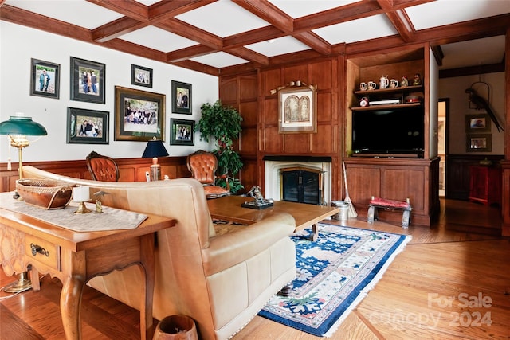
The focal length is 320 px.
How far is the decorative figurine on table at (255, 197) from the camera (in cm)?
362.5
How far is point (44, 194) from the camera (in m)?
1.776
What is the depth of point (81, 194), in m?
1.669
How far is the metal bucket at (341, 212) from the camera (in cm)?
494.1
